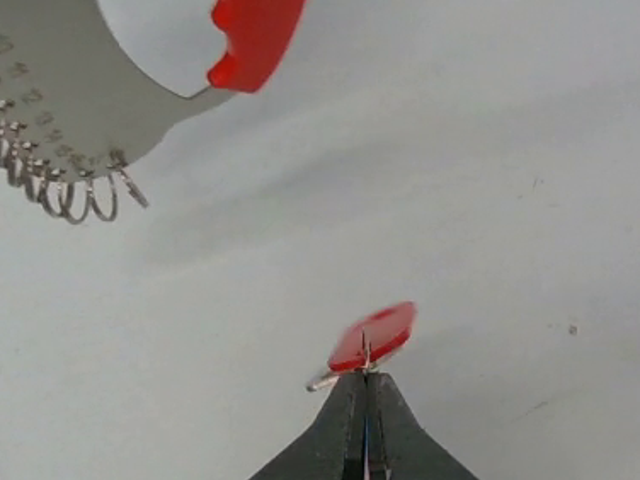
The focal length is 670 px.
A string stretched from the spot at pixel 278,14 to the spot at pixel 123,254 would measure 14.2 centimeters.
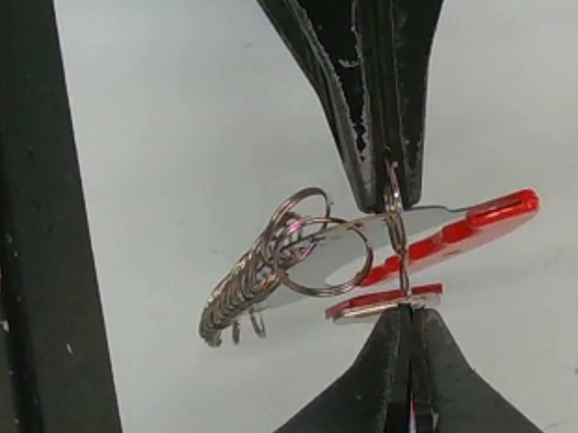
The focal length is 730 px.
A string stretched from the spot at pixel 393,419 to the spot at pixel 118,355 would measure 30.5 centimeters.
